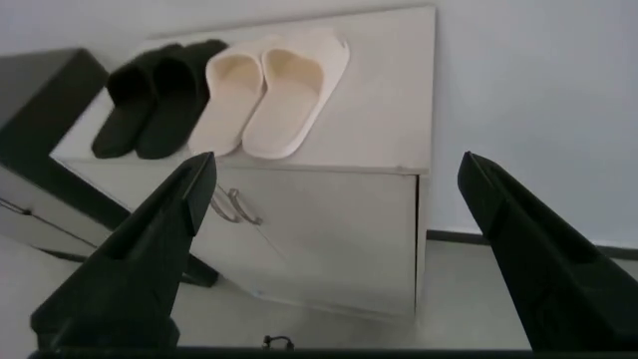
camera range to the spot at (243, 44)	521 mm
camera range to the spot at (410, 225)	470 mm
camera range to the spot at (513, 339)	826 mm
camera range to the spot at (187, 50)	529 mm
camera range to the spot at (441, 71)	510 mm
